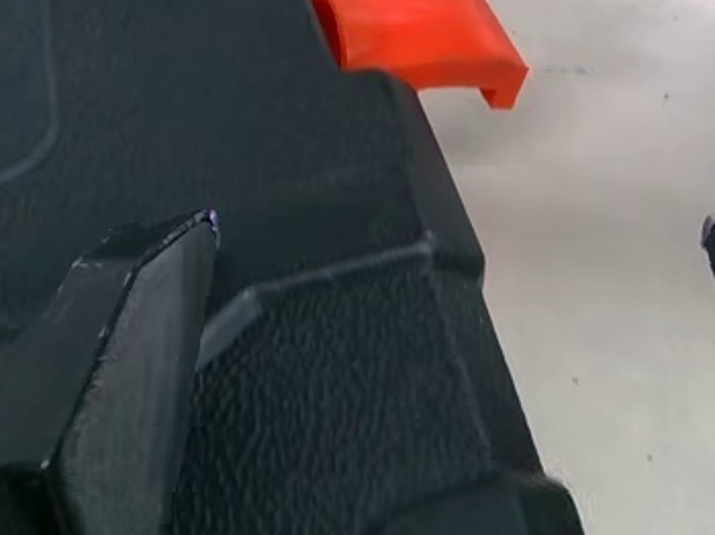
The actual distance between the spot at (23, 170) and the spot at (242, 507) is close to 55 millimetres.
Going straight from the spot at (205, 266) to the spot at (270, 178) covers 21 millimetres.
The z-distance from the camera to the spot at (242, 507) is 93 millimetres.
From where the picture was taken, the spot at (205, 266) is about 98 millimetres away.
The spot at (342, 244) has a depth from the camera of 109 millimetres.
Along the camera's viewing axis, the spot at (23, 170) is 112 millimetres out.
